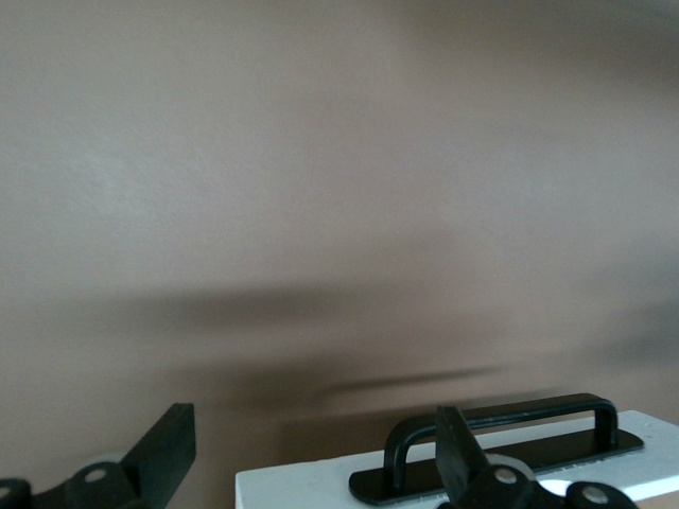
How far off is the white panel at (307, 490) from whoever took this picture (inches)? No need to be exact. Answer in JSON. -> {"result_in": 9}
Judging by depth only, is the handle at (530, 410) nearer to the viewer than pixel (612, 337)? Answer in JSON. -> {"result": true}
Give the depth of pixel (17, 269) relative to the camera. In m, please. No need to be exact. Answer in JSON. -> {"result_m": 0.28}
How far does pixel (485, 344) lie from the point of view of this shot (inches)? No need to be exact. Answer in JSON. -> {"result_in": 17}
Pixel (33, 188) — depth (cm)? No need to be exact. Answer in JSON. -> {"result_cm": 28}
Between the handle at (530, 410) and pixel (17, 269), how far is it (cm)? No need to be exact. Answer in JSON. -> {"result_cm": 35}
